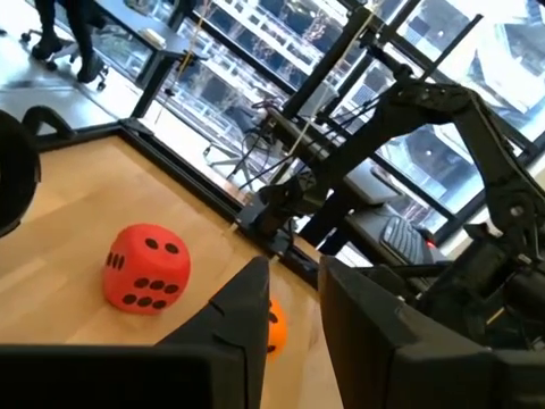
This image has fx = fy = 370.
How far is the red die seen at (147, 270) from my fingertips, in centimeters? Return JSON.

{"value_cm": 36}

